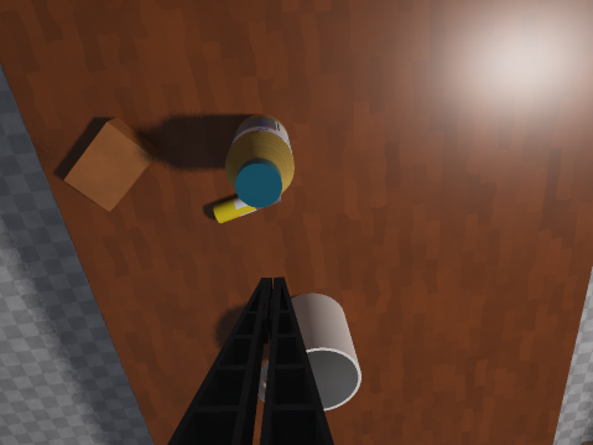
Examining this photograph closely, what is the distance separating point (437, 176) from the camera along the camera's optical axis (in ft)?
1.265

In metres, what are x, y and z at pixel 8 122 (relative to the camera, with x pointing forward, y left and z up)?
(0.904, 0.693, 0.242)

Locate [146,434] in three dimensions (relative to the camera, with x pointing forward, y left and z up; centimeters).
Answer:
(137.8, 53.5, -75.5)

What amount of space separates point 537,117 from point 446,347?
0.943 ft

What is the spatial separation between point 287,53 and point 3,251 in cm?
109.6

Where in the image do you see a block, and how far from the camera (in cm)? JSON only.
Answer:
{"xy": [112, 164], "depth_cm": 33.4}

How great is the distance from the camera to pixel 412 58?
337 mm

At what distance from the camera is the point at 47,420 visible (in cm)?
131.8

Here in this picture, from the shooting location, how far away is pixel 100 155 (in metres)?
0.331

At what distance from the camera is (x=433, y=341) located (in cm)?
47.8

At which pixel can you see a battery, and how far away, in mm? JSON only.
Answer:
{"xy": [234, 210], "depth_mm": 366}

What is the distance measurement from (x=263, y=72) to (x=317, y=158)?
0.093 meters

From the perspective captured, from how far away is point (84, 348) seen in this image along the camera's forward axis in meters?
1.202

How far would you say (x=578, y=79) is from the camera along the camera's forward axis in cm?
35.4

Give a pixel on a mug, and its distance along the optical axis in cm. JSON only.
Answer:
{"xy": [324, 335], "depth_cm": 37.3}

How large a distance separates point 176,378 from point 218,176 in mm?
269

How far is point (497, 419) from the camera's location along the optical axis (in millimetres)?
546

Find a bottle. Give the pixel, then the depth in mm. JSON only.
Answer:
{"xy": [260, 154], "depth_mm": 254}
